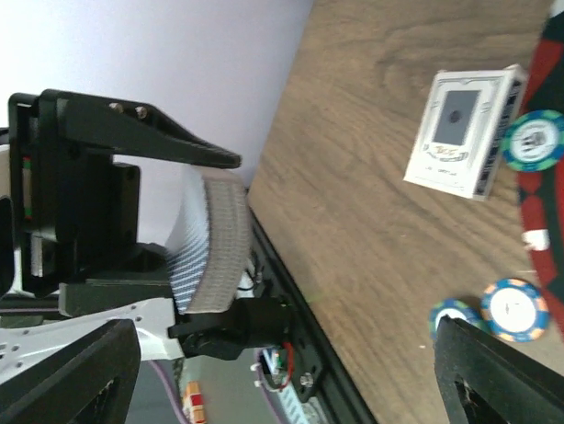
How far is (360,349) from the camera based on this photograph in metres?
0.36

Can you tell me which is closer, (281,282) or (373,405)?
(373,405)

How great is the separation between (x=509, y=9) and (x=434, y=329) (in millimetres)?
242

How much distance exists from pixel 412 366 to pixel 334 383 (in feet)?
0.37

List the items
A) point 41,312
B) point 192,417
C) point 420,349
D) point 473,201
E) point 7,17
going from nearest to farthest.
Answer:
point 473,201, point 420,349, point 41,312, point 7,17, point 192,417

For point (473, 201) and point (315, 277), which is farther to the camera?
point (315, 277)

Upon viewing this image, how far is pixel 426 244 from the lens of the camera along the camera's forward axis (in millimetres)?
301

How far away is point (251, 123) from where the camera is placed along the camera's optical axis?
0.65 m

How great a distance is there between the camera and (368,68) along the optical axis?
39.3 cm

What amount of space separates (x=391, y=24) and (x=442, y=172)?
19.0cm

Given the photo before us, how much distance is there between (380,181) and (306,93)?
214 mm

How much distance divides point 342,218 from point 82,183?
0.939ft

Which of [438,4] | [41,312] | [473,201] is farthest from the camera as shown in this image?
[41,312]

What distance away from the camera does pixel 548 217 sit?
221 mm

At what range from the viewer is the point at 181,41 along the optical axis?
1.767 feet

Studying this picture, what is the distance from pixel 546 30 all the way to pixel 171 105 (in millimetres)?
499

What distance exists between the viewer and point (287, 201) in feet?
1.70

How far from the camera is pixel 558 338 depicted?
8.29 inches

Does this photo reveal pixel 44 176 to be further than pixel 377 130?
No

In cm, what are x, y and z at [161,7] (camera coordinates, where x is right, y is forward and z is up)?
(-17.4, 50.7, 29.3)

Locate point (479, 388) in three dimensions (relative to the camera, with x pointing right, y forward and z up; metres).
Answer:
(0.041, 0.074, -0.037)

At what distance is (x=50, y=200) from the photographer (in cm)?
16.4

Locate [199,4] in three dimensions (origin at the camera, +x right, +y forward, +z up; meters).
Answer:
(-0.121, 0.521, 0.306)
